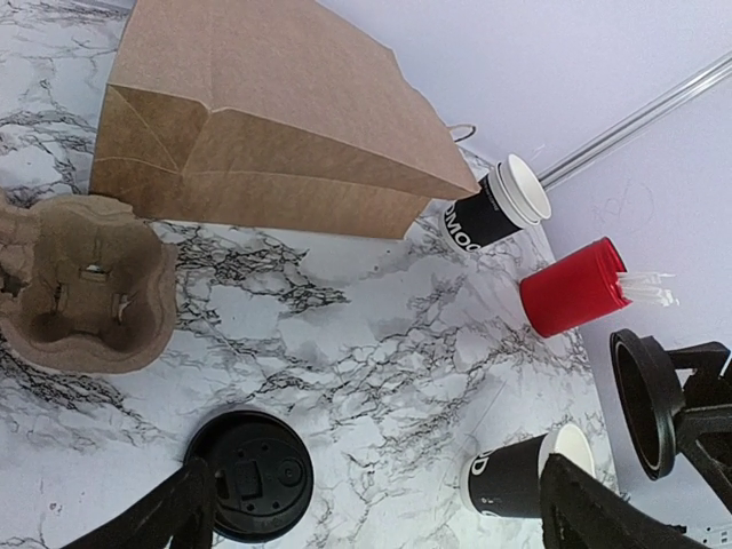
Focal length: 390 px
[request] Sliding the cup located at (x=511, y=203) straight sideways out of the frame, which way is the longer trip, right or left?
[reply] left
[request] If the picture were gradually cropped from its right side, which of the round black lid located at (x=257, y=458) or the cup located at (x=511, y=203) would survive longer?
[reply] the round black lid
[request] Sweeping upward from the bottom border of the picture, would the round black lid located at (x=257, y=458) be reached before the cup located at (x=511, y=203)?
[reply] yes
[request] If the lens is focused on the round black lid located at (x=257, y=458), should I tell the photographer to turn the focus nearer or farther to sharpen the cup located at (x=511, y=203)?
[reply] farther
